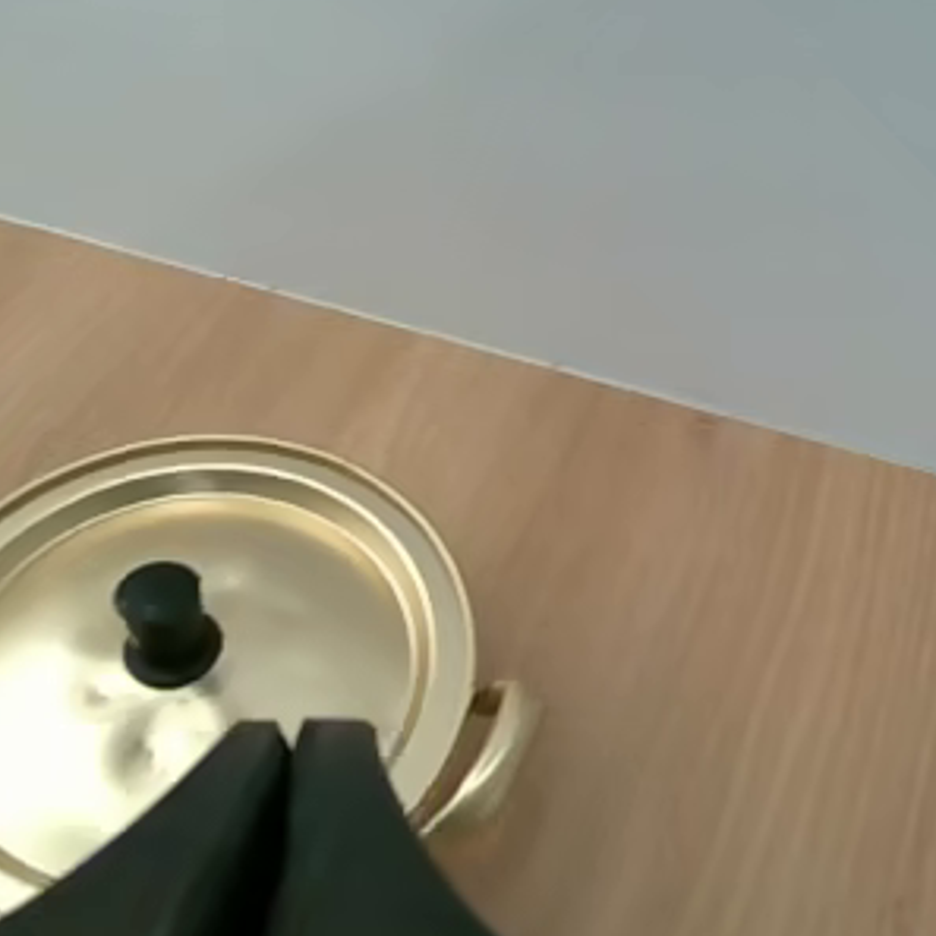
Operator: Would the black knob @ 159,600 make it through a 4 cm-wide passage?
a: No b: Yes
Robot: b: Yes
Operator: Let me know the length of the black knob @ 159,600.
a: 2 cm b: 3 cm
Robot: b: 3 cm
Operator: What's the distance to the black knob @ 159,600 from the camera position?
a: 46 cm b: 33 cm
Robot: b: 33 cm
